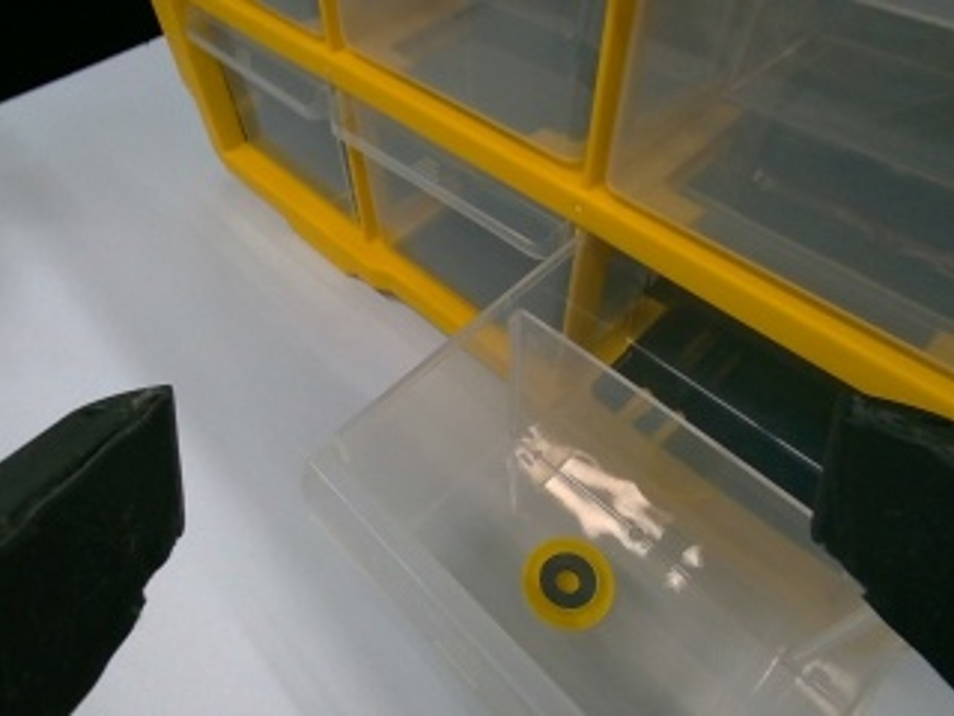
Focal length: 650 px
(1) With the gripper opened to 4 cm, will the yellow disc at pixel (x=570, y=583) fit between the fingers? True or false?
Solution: true
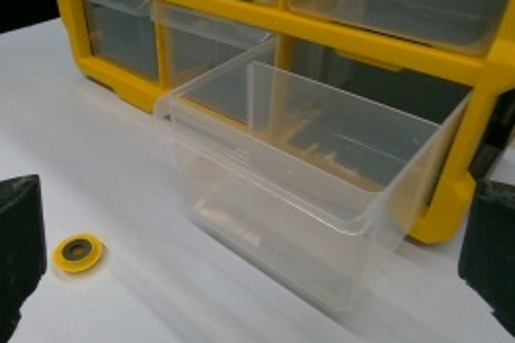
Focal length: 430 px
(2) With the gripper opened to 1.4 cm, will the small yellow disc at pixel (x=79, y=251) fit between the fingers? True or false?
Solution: false
